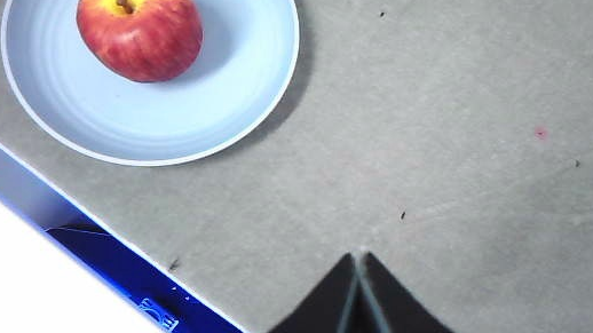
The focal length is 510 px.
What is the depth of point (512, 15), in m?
0.435
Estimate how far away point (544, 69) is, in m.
0.427
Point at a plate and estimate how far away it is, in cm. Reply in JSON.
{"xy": [232, 65], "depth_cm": 38.8}
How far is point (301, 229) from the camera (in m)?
0.367
